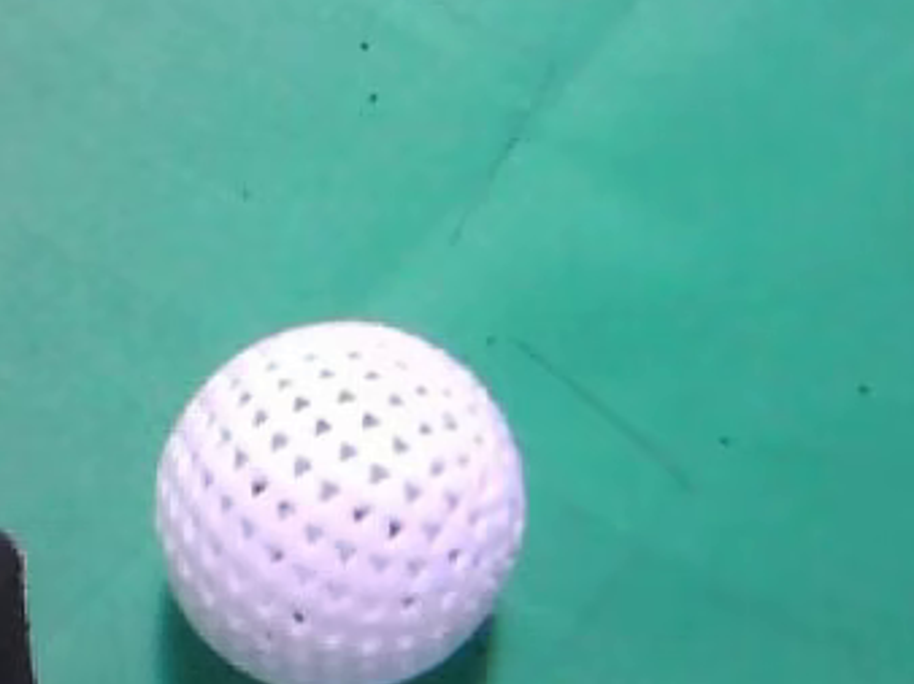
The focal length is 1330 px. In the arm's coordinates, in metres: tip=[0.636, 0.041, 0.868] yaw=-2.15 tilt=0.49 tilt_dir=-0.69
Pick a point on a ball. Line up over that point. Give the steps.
Ball: at (339, 504)
Spot straight below the gripper: (502, 619)
Offset right in the picture ≈ -0.016 m
Offset up in the picture ≈ 0.011 m
Picture right, in the arm's axes = (cos(yaw), sin(yaw)) = (cos(-2.15), sin(-2.15)) = (-0.547, -0.837)
Picture up, in the arm's axes = (-sin(yaw), cos(yaw)) = (0.837, -0.547)
Move = offset right · picture right + offset up · picture up = -0.016 · (-0.547, -0.837) + 0.011 · (0.837, -0.547) = (0.018, 0.007) m
Target = tip + move = (0.636, 0.041) + (0.018, 0.007) = (0.654, 0.048) m
Length of the move = √(0.018² + 0.007²) = 0.019 m
Lined up before the move (within 0.02 m)? 0.019 < 0.02, so yes
